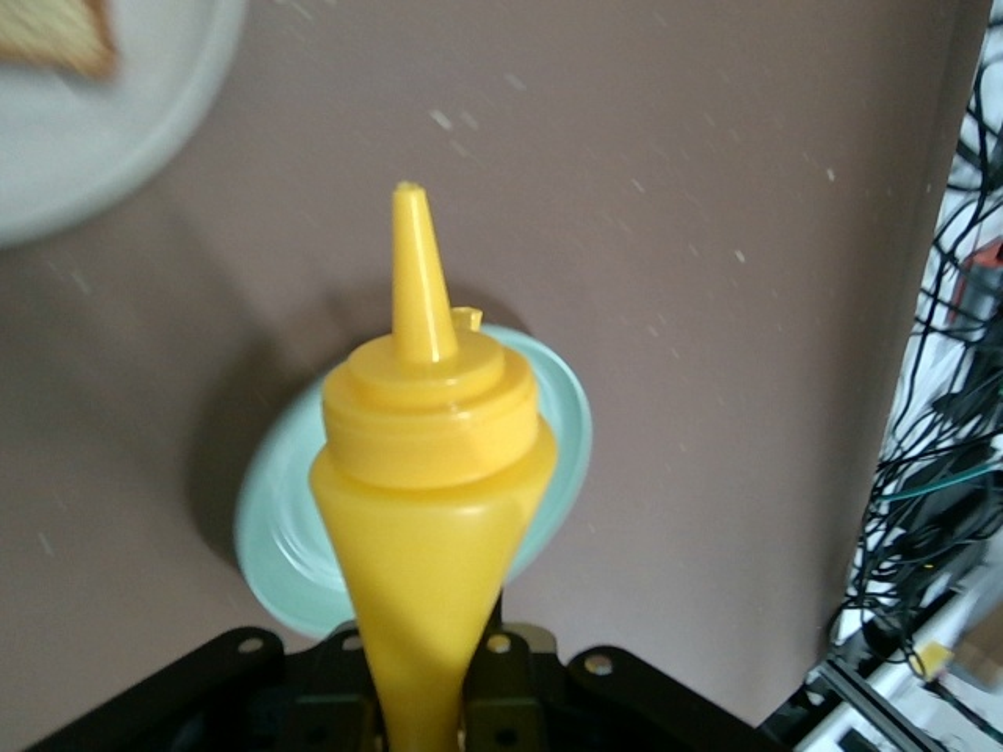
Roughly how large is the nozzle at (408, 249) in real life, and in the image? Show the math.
Actual size ≈ 2.7 cm
Opposite edges: (398, 185), (428, 364)
Size in the image = √((428 - 398)² + (364 - 185)²) = 181 px
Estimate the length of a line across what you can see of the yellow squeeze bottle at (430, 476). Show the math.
Actual size ≈ 3.5 cm
Opposite edges: (326, 441), (533, 512)
Size in the image = √((533 - 326)² + (512 - 441)²) = 219 px
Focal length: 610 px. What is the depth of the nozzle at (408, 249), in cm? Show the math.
Depth = focal length × actual size / size in the image = 610 × 2.7 / 181 = 9.1 cm
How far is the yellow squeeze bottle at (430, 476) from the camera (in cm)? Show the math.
Depth = focal length × actual size / size in the image = 610 × 3.5 / 219 = 9.7 cm
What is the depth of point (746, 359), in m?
0.47
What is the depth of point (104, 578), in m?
0.28
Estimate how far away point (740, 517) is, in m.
0.60
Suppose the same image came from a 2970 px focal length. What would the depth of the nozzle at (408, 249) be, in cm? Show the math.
Depth = focal length × actual size / size in the image = 2970 × 2.7 / 181 = 44.3 cm
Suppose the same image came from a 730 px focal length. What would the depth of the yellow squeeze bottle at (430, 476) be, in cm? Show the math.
Depth = focal length × actual size / size in the image = 730 × 3.5 / 219 = 11.7 cm
